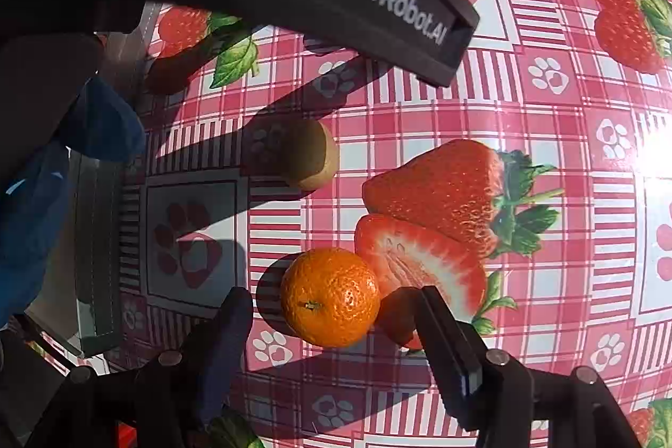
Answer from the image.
Is the small orange near 329,297 more than 60 mm wide? nope
In the image, to move the brown round fruit near 312,162 to the small orange near 329,297, is the direction down or up? down
